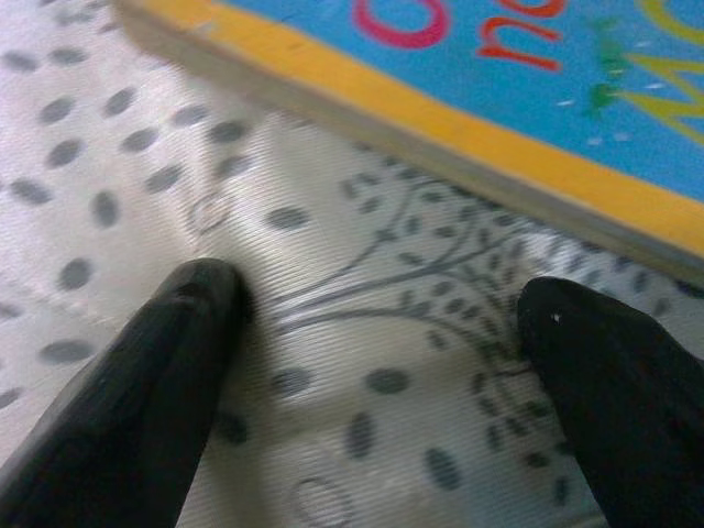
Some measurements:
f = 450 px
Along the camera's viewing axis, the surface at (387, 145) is 10 centimetres out.
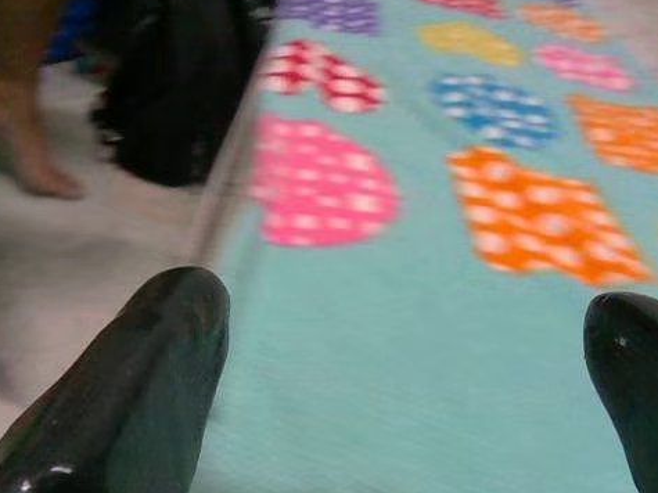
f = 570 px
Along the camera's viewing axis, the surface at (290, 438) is 24 centimetres out.
